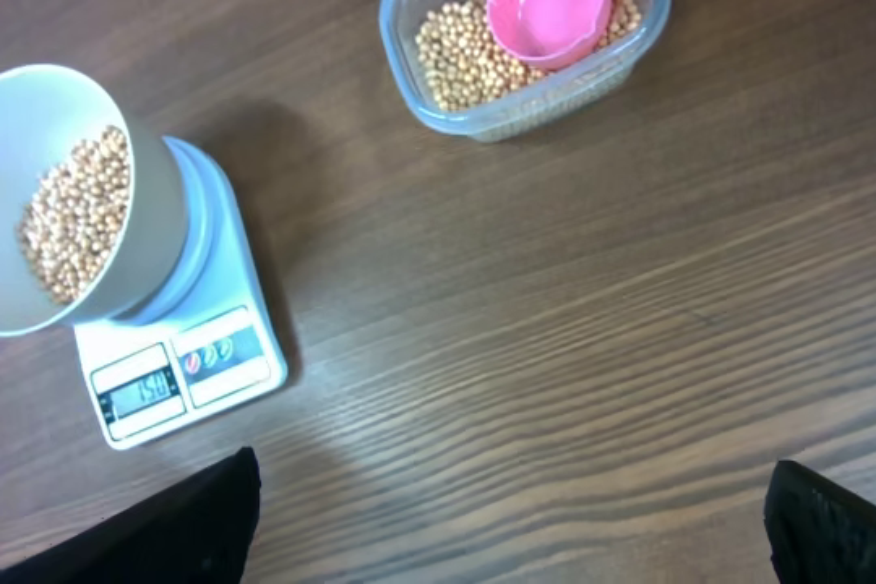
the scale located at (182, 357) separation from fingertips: 0.37 m
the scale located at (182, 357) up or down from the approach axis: down
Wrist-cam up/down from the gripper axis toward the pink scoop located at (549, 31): up
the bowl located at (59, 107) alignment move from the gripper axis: left by 0.31 m / up by 0.04 m
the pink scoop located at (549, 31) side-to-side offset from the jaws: right by 0.02 m
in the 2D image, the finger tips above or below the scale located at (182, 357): below
